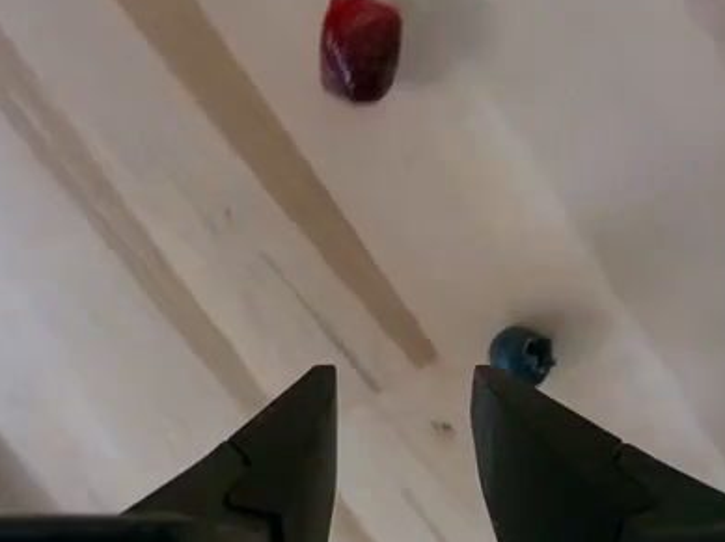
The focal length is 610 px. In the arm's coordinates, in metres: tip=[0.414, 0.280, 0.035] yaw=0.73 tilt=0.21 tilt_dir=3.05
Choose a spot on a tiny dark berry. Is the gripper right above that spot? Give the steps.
Tiny dark berry: pixel (519, 351)
Where the gripper would land: (426, 336)
Error right in the picture ≈ 0.022 m
Error up in the picture ≈ -0.001 m
Picture right, in the arm's axes = (cos(yaw), sin(yaw)) = (cos(0.73), sin(0.73)) = (0.745, 0.667)
Picture up, in the arm's axes = (-sin(yaw), cos(yaw)) = (-0.667, 0.745)
Move = error right × picture right + error up × picture up = 0.022 × (0.745, 0.667) + (-0.001) × (-0.667, 0.745) = (0.017, 0.014) m
New position = tip + move = (0.414, 0.280) + (0.017, 0.014) = (0.431, 0.294) m
Length of the move = √(0.017² + 0.014²) = 0.022 m
Lined up (within 0.02 m)? 0.022 ≥ 0.02, so no
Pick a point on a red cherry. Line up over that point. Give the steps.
Red cherry: pixel (360, 45)
Where the gripper would land: (426, 336)
Error right in the picture ≈ -0.014 m
Error up in the picture ≈ 0.066 m
Picture right, in the arm's axes = (cos(yaw), sin(yaw)) = (cos(0.73), sin(0.73)) = (0.745, 0.667)
Picture up, in the arm's axes = (-sin(yaw), cos(yaw)) = (-0.667, 0.745)
Move = error right × picture right + error up × picture up = -0.014 × (0.745, 0.667) + 0.066 × (-0.667, 0.745) = (-0.054, 0.040) m
New position = tip + move = (0.414, 0.280) + (-0.054, 0.040) = (0.360, 0.320) m
Length of the move = √((-0.054)² + 0.040²) = 0.067 m
Lined up before the move (within 0.02 m)? 0.067 ≥ 0.02, so no
